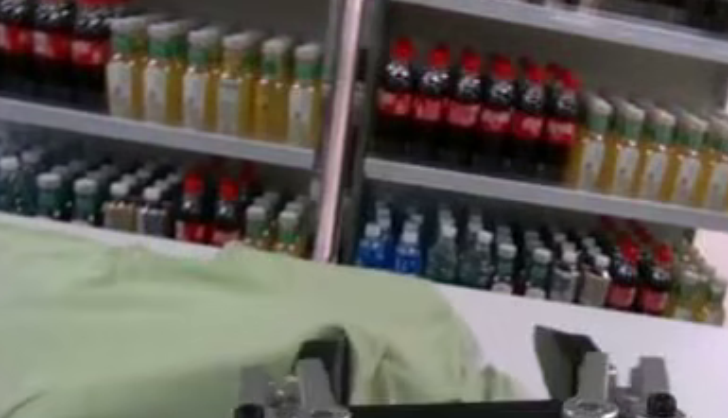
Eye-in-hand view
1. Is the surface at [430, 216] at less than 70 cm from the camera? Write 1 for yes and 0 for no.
0
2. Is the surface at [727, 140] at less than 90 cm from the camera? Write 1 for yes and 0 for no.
0
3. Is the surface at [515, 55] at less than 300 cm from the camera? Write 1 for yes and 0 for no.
1
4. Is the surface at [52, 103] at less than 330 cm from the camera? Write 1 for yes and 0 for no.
1
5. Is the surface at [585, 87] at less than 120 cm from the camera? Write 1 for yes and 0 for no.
0
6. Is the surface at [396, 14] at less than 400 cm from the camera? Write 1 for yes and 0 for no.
1
